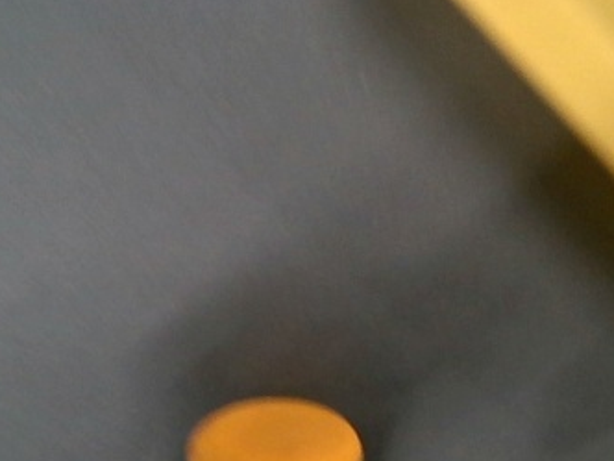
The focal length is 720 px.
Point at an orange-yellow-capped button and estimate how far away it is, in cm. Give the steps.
Location: (272, 452)
Opposite edges: (187, 454), (361, 454)
Size in the image = 361 - 187 = 174 px
Physical size ~ 4.0 cm
Distance from the camera = focal length * physical size / size in the image = 720 * 4.0 / 174 = 16.6 cm
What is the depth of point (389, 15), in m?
0.157
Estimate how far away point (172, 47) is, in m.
0.158
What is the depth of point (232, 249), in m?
0.170
